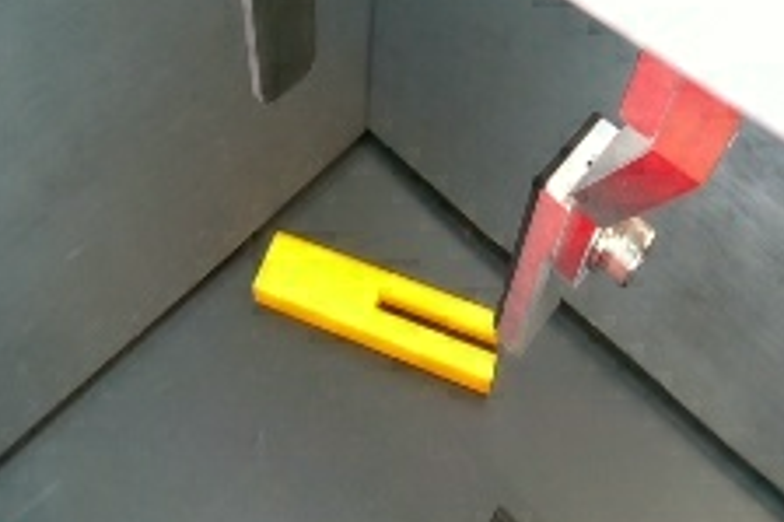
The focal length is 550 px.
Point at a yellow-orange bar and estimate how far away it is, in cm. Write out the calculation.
Pixel: (323, 289)
Edges: (263, 261), (493, 354)
Span in pixels = sqrt((493 - 263)^2 + (354 - 261)^2) = 248 px
Real span: about 14.9 cm
Depth = focal length * real span / span in pixels = 550 * 14.9 / 248 = 33.0 cm
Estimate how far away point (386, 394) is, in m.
0.322
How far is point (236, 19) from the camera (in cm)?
35.6
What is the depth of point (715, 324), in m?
0.298
